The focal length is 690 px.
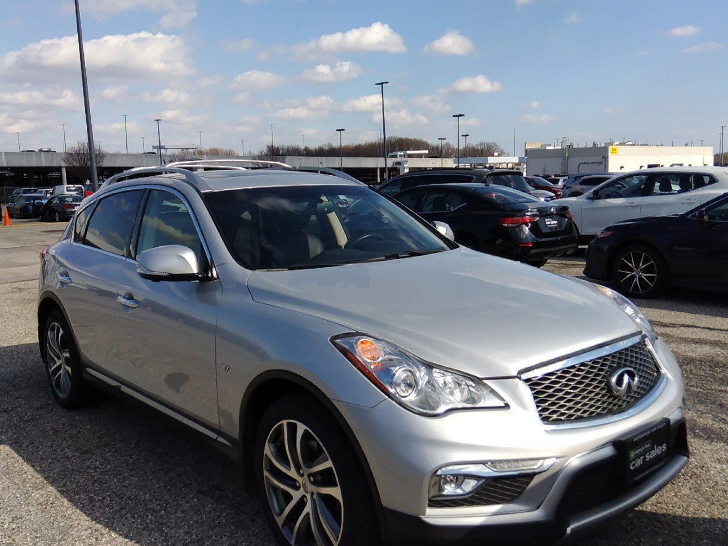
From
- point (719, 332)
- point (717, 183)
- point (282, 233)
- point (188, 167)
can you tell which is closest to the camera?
point (282, 233)

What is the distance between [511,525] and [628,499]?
522 mm

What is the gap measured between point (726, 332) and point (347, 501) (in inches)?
217

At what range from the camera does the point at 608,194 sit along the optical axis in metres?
12.6

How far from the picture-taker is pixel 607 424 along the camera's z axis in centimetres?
255

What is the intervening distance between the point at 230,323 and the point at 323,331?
0.60 metres

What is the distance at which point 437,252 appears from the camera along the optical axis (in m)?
4.01

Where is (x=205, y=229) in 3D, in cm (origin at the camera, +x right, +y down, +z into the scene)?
(-82, -23, 362)

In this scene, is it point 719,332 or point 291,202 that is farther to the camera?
point 719,332

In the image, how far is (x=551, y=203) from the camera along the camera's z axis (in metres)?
10.0

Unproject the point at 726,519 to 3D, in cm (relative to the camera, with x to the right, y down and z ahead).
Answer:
(167, 114, 316)

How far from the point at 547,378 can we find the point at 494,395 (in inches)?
9.2

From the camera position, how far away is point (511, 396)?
246cm

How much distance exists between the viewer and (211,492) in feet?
12.1

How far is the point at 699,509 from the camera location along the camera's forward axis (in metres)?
3.27

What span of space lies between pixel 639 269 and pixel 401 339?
22.0 ft

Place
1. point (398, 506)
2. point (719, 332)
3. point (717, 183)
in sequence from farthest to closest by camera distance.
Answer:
point (717, 183) → point (719, 332) → point (398, 506)

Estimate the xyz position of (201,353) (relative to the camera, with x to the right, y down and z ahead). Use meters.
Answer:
(-0.77, 0.38, 3.33)

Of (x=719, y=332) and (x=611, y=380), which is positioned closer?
(x=611, y=380)

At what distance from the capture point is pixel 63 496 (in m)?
3.69

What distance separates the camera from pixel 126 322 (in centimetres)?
400

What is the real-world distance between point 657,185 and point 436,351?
35.2ft

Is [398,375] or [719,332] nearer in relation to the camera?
[398,375]
